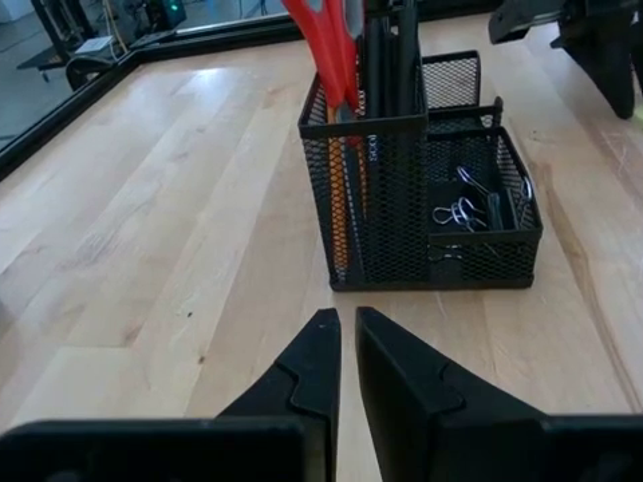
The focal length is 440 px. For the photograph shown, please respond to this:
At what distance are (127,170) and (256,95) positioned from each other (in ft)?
0.557

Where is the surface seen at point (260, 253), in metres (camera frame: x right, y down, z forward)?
(-0.039, 0.008, 0.278)

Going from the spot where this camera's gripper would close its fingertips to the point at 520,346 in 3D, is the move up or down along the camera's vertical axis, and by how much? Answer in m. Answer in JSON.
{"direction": "down", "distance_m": 0.028}

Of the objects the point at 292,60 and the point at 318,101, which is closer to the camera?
the point at 318,101

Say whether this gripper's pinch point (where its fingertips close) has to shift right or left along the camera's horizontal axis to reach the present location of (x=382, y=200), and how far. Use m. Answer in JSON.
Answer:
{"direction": "right", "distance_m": 0.023}

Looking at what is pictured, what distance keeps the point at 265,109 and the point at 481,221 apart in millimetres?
287

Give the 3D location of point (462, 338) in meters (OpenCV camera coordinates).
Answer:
(0.067, 0.046, 0.208)

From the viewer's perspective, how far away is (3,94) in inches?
143.82

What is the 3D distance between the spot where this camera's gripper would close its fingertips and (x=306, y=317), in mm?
124

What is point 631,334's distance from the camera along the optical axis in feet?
0.643

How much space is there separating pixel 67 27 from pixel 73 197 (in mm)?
4115

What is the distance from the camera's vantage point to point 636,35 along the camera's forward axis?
12.75 inches

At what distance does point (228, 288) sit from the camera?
258 mm

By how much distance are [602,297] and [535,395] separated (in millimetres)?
67

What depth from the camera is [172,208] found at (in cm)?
33.7

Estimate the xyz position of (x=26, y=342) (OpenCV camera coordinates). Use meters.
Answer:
(-0.177, 0.061, 0.250)

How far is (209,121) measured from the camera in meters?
0.455

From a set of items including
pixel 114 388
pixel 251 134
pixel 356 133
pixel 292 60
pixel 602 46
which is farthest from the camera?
pixel 292 60

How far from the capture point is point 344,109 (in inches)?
8.74

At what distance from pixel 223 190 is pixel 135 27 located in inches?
160.34

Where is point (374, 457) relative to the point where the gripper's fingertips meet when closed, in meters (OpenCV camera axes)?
(0.016, 0.066, 0.062)

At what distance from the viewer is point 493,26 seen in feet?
1.069

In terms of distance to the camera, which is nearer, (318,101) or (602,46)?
(318,101)

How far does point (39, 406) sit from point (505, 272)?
9.75 inches

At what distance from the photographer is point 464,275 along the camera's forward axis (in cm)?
22.6

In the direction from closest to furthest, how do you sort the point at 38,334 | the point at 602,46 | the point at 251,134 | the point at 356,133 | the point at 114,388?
the point at 356,133
the point at 114,388
the point at 38,334
the point at 602,46
the point at 251,134

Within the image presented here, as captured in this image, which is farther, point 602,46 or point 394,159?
point 602,46
